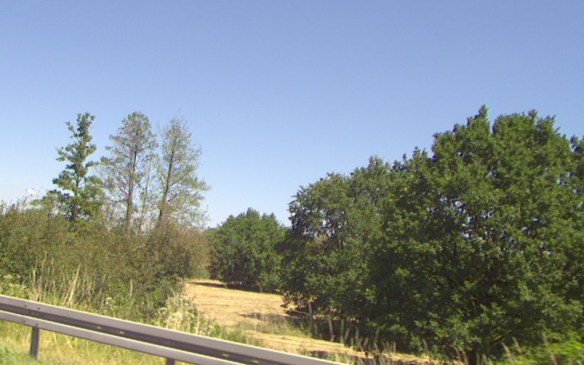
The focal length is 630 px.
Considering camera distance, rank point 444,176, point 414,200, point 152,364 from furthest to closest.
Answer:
point 444,176 → point 414,200 → point 152,364

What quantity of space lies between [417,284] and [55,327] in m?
26.2

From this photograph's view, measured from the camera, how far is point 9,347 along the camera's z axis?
26.9 ft

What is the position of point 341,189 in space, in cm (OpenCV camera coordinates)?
(448, 70, 6259)

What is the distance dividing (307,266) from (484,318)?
3031cm

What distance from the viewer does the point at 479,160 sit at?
32.7 m

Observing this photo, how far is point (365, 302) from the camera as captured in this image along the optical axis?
121 feet

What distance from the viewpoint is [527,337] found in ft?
97.9

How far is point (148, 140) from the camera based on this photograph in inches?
2297

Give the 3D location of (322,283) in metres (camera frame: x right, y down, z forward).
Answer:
(2.53, 8.40, 55.85)

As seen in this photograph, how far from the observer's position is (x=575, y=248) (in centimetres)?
2970

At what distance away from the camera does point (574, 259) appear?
30247mm

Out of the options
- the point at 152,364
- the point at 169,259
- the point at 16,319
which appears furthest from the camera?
the point at 169,259

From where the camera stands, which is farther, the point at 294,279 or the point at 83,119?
the point at 294,279

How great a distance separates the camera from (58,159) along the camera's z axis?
160ft

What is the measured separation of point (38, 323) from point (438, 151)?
93.1 ft

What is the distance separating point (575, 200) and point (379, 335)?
10.8 metres

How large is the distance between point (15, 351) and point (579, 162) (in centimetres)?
3121

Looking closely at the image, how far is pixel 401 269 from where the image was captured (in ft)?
104

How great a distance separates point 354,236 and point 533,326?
23.3m

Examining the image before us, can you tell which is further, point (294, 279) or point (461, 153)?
point (294, 279)

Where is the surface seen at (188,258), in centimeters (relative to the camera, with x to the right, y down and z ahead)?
(-512, 360, 3124)

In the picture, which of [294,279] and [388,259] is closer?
[388,259]
